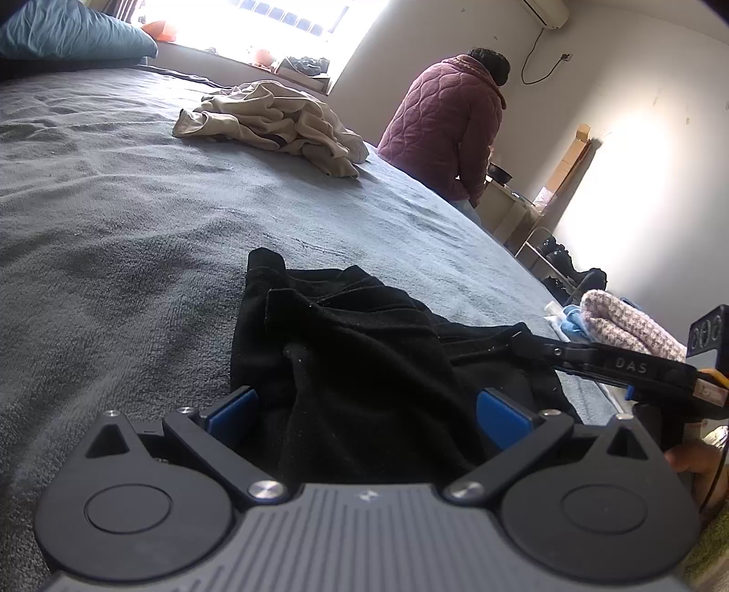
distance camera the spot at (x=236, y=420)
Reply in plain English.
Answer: The depth is 11.4 centimeters.
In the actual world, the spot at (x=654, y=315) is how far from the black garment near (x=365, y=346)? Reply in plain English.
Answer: approx 171.9 centimeters
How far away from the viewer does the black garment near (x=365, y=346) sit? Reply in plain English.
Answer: The depth is 15.7 centimeters.
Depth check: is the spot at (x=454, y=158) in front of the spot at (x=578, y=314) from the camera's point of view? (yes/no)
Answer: No
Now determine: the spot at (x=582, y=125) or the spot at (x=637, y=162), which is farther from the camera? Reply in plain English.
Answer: That would be the spot at (x=582, y=125).
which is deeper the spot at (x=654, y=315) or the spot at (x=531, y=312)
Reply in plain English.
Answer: Probably the spot at (x=654, y=315).
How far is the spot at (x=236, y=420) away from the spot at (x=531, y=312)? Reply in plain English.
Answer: Approximately 49.4 centimeters.
